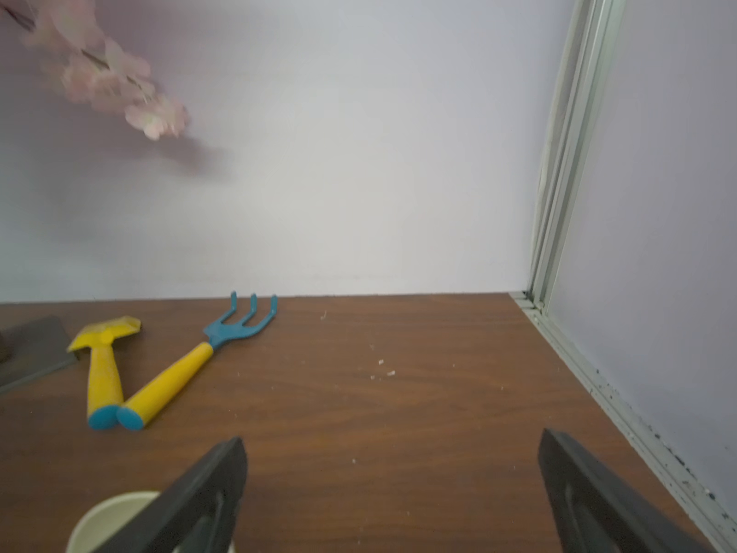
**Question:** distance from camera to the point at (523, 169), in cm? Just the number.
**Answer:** 47.2

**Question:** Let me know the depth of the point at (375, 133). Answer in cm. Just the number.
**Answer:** 44.8

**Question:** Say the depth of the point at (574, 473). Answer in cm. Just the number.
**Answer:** 7.6

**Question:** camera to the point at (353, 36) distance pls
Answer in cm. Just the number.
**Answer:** 40.4

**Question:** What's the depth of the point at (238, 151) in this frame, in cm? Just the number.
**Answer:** 45.3

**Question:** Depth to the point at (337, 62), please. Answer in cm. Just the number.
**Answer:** 41.6

